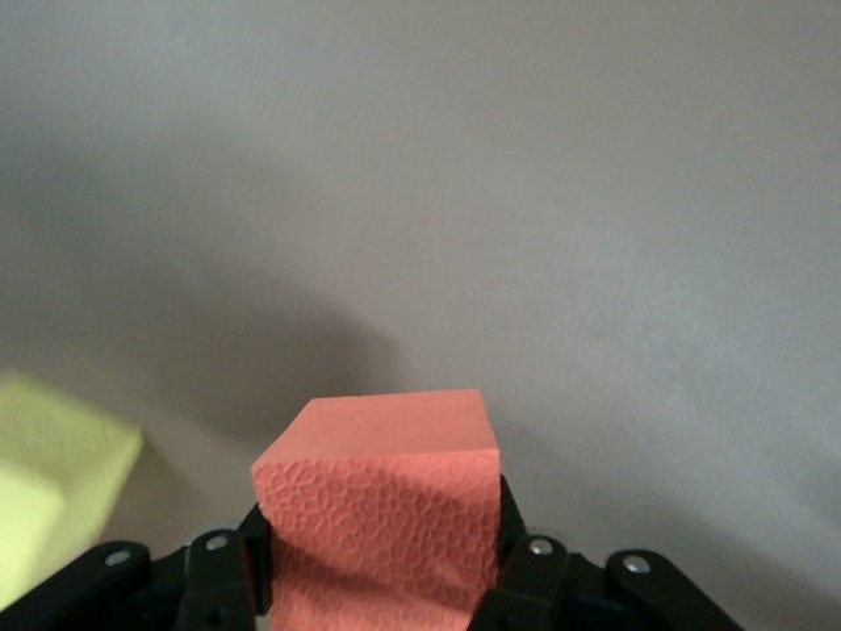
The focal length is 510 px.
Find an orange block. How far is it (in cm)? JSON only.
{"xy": [377, 487], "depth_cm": 11.8}
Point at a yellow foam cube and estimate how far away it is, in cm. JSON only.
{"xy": [68, 456], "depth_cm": 21.1}
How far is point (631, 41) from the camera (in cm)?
23.1
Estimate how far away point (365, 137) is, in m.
0.229
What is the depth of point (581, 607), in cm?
10.3
